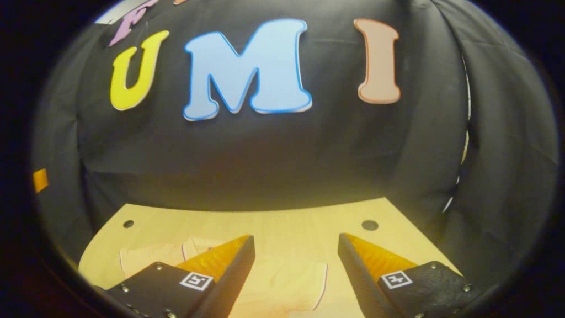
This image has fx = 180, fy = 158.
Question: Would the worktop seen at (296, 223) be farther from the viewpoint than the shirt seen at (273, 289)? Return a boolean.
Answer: True

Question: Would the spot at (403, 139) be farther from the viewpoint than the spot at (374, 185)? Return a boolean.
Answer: False

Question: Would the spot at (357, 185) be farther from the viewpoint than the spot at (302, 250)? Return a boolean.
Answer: True

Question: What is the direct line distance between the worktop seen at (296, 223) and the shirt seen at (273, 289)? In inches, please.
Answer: 10.2

